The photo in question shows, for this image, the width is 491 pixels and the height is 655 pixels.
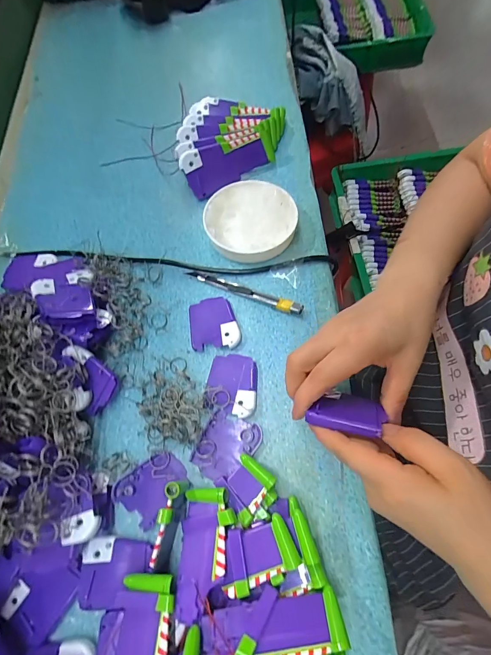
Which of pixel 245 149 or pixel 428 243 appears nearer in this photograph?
pixel 428 243

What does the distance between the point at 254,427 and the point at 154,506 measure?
114 mm

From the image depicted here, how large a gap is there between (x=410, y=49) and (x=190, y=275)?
100.9cm

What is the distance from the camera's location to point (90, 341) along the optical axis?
0.321 metres

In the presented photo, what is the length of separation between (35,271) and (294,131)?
1.267ft

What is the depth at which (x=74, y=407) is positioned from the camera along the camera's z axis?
11.86 inches

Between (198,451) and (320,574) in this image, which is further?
(198,451)

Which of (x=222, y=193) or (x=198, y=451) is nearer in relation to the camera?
(x=198, y=451)

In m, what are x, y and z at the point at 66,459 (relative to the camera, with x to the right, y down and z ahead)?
(-0.146, 0.109, 0.263)

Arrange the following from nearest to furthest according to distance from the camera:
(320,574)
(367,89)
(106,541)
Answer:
(320,574) < (106,541) < (367,89)

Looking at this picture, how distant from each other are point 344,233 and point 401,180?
0.692 ft

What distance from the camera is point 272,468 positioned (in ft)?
0.964

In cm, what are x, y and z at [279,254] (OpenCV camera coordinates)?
(4.0, -8.2, 38.7)

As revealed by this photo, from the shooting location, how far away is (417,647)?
0.543 metres

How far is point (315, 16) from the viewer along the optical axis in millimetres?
1117

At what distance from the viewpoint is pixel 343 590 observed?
24.7cm

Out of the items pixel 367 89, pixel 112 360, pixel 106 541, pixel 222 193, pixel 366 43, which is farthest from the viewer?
pixel 367 89

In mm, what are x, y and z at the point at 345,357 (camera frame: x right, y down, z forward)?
(74, 23, 240)

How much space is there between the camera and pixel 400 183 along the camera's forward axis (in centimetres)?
75.4

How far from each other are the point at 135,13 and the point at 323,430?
0.775 meters

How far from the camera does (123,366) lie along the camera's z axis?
1.133ft

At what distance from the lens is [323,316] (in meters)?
0.357

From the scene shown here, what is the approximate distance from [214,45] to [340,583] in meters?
0.847
